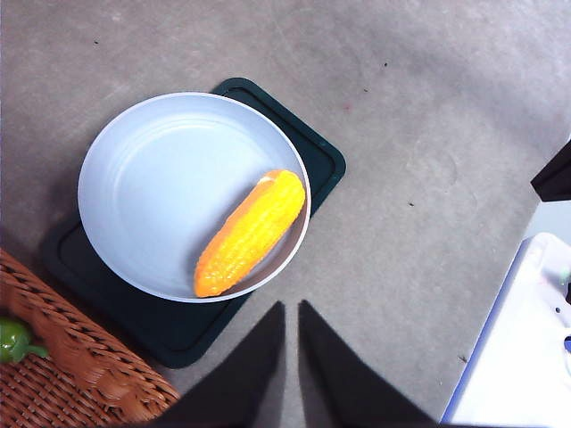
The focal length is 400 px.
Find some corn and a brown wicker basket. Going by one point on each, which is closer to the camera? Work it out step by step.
Corn: pixel (256, 225), depth ≈ 34.5 cm
Brown wicker basket: pixel (92, 382), depth ≈ 29.4 cm
Comparison: 29.4 < 34.5
Answer: brown wicker basket
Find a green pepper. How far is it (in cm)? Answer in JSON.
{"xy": [14, 333], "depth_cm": 28.0}
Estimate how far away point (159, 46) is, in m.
0.447
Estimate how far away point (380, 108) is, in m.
0.489
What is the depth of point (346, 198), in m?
0.435
